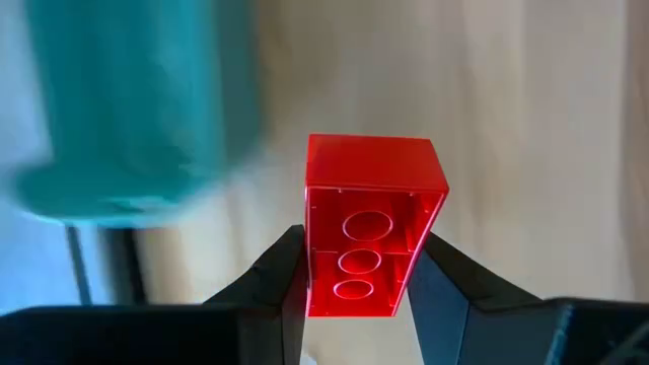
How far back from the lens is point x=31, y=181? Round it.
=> approx. 19 centimetres
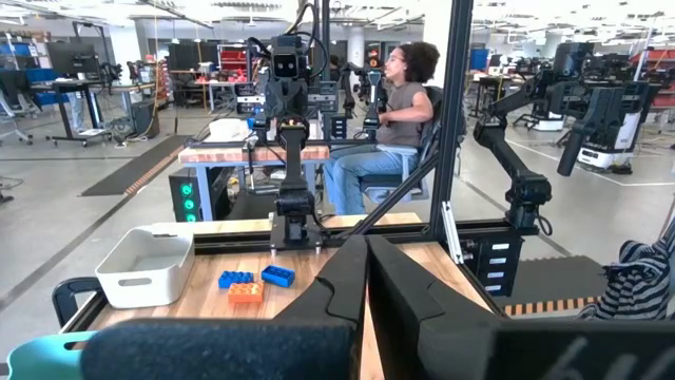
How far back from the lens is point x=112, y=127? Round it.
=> approx. 493 centimetres
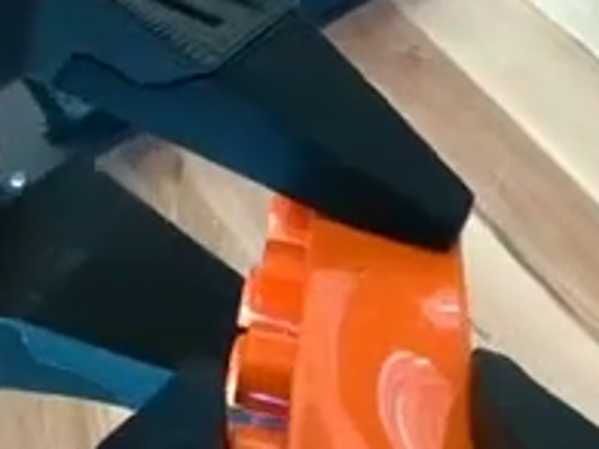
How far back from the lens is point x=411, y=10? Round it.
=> approx. 55 centimetres
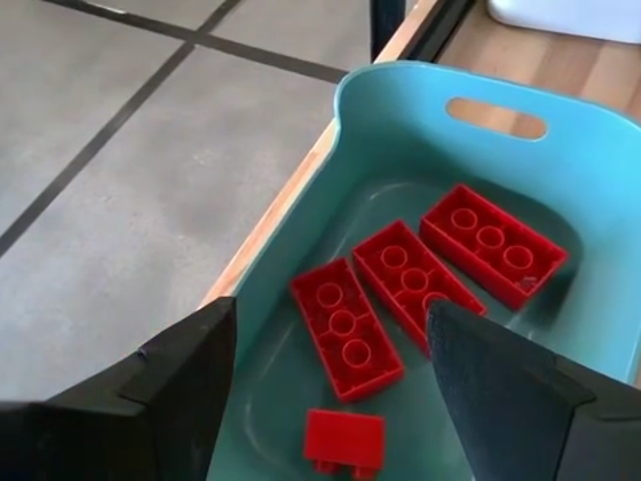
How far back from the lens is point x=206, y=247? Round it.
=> approx. 124 centimetres
